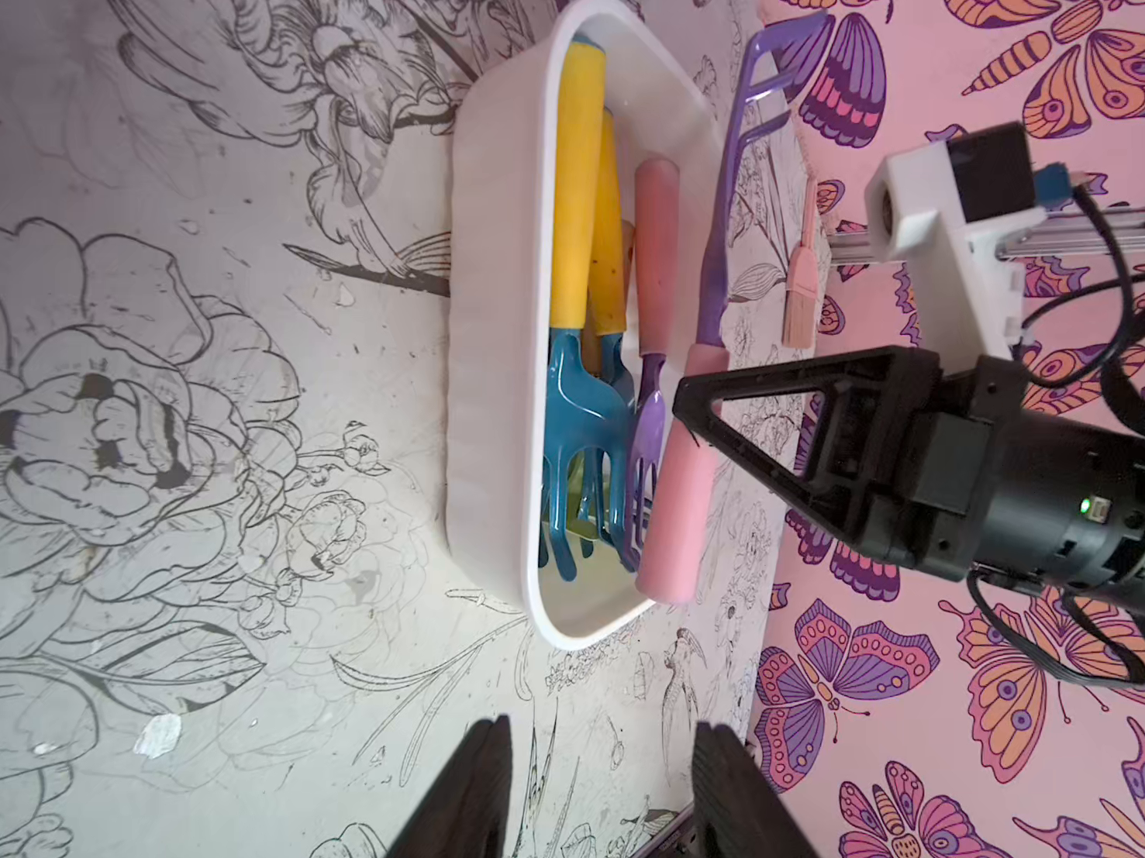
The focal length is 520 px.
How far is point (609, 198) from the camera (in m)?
0.26
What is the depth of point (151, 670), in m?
0.16
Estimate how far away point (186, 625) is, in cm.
16.3
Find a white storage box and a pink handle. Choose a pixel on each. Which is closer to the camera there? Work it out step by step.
White storage box: at (509, 111), depth ≈ 18.5 cm
Pink handle: at (659, 172), depth ≈ 28.8 cm
Compare the depths: 18.5 < 28.8
Closer: white storage box
